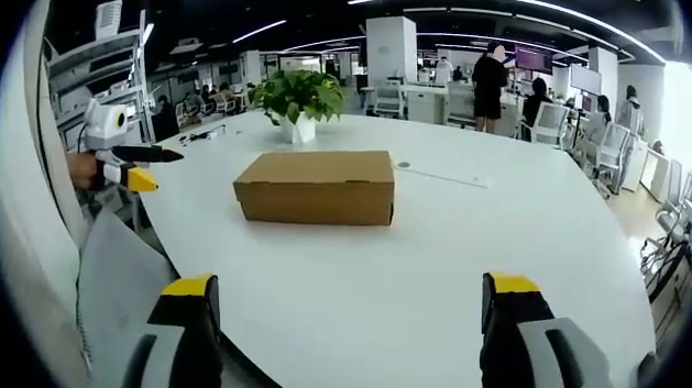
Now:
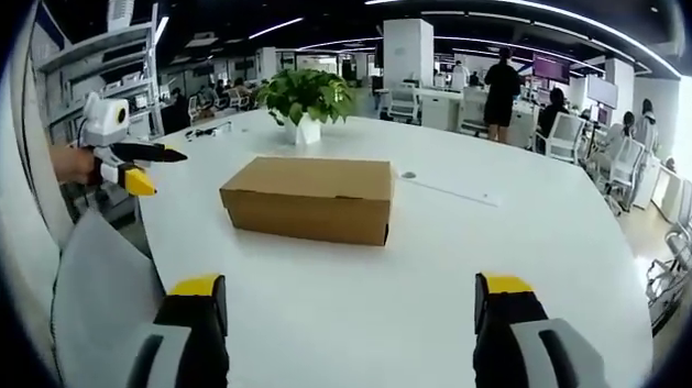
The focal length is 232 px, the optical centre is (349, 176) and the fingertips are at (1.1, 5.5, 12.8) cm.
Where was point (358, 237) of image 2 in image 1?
[364, 219]
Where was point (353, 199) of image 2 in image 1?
[361, 183]
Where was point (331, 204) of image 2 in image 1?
[340, 190]
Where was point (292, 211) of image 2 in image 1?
[304, 198]
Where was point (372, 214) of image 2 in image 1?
[377, 197]
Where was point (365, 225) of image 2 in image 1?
[371, 207]
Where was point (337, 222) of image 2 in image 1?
[345, 206]
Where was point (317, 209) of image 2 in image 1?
[327, 195]
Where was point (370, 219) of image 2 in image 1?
[375, 201]
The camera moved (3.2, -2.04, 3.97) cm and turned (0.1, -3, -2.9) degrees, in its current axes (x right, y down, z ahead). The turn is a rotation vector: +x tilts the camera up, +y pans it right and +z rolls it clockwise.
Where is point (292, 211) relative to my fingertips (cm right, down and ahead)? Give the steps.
In image 1: (304, 198)
Lens distortion: too large to triangulate
Depth ≈ 36.4 cm
Right of the camera ≈ -9.2 cm
Down from the camera ≈ 5.7 cm
From the fingertips = (right, down, depth) - fingertips = (-9.2, 5.7, 36.4) - (1.1, 5.5, 12.8) = (-10.3, 0.2, 23.6) cm
Between the fingers? no
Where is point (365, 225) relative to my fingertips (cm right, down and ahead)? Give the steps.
In image 1: (371, 207)
Lens distortion: small
Without the rotation = (371, 207) rotated by (-0.1, 3, 2.9) degrees = (382, 209)
Shift in x = 382 - 365 = 17 px
Pixels from centre = 382 - 349 = 33 px
Depth = (focal length × move right - pixels from centre × move ahead) / shift = (232 × 3.2 - 33 × 3.97) / 17 = (742.4 - 131.01) / 17 = 611.39 / 17 = 36.0 cm
Right of the camera ≈ 2.6 cm
Down from the camera ≈ 7.8 cm
From the fingertips = (right, down, depth) - fingertips = (2.6, 7.8, 36.0) - (1.1, 5.5, 12.8) = (1.5, 2.3, 23.2) cm
Between the fingers? no
